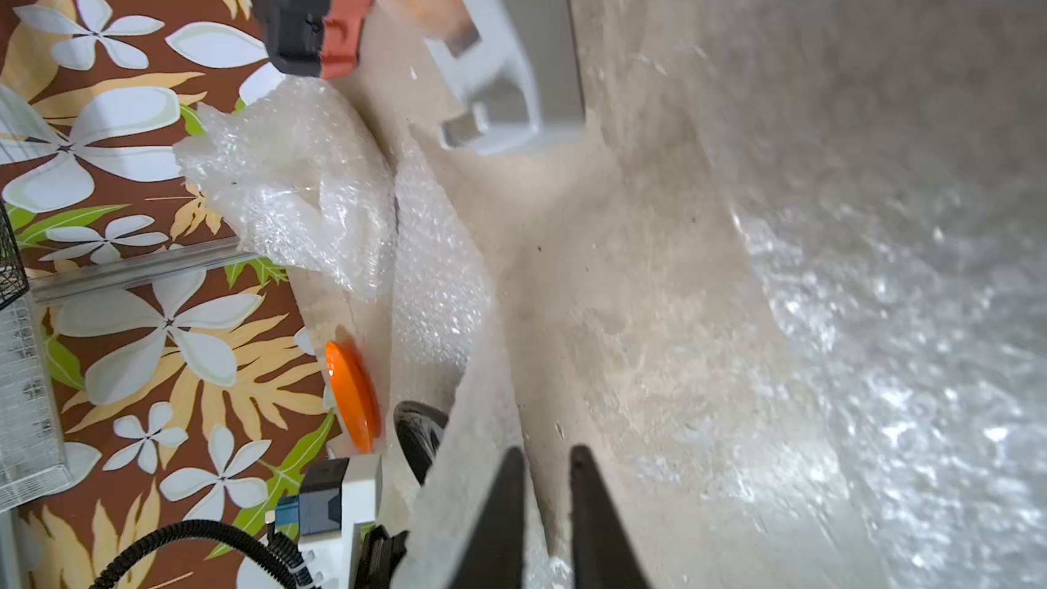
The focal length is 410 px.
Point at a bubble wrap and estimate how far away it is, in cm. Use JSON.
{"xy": [285, 164], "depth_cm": 30.9}
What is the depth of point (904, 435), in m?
0.113
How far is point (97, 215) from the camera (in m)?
0.604
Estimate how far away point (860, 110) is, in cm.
10.4
